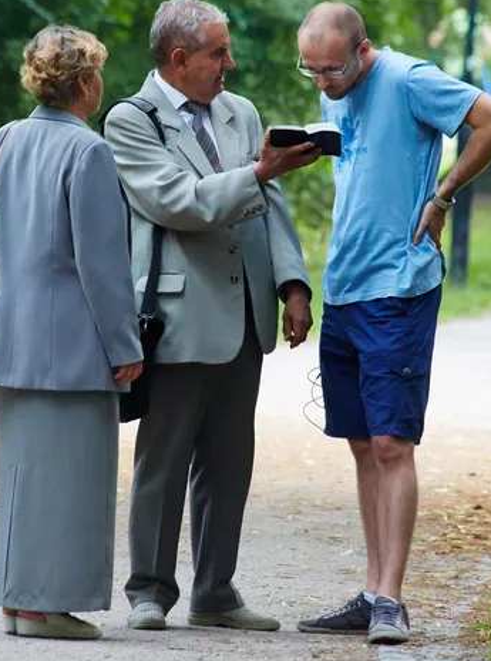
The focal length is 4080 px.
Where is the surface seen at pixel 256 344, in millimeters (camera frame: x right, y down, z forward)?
(35, 42, 12587)

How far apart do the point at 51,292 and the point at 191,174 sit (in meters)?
0.61

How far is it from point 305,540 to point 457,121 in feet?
16.2

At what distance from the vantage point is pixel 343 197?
12.5 m

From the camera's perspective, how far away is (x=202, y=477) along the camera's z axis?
42.0ft

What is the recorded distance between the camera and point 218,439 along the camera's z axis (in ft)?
41.6

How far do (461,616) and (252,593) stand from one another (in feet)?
3.40

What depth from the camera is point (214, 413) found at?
1266 cm

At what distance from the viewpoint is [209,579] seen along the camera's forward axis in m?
12.8

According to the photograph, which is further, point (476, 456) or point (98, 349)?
point (476, 456)

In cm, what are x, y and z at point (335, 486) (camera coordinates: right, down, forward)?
(44, 77, 2012)

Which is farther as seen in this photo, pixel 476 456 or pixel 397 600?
pixel 476 456

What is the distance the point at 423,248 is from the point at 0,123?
41.1 meters

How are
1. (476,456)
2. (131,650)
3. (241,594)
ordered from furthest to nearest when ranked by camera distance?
(476,456)
(241,594)
(131,650)

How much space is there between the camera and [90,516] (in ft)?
39.6

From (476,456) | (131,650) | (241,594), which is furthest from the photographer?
(476,456)

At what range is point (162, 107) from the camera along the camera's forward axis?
1250 cm

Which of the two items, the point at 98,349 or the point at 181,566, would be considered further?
the point at 181,566

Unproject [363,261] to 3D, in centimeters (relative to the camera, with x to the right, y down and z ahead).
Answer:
(36, -21, 1233)

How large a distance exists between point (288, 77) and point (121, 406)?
38447mm

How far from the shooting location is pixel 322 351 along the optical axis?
41.8 feet

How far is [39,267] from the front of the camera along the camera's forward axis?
39.2 feet

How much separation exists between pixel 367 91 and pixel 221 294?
754 millimetres
